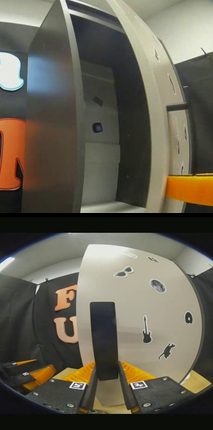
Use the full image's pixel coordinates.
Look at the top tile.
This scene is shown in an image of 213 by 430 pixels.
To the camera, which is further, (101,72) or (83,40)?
(101,72)

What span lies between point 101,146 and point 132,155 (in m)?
0.122

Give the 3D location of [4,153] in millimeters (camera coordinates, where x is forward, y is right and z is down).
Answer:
(552, -360, 190)

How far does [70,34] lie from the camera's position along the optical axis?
339 millimetres

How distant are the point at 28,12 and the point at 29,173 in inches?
41.22

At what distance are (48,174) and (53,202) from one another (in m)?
0.067

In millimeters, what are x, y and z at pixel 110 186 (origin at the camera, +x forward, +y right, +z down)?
(633, 36, 325)

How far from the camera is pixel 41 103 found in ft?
1.411

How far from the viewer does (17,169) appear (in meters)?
0.560

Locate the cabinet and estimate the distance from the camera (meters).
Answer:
[50,157], 0.331 meters

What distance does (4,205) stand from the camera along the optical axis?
0.482m

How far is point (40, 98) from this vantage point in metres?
0.436

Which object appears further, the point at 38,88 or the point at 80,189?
the point at 38,88

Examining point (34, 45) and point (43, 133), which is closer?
point (43, 133)

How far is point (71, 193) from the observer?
0.239 meters

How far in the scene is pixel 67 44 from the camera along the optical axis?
1.110 feet

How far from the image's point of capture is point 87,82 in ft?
2.376

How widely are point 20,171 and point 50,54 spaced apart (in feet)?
1.572
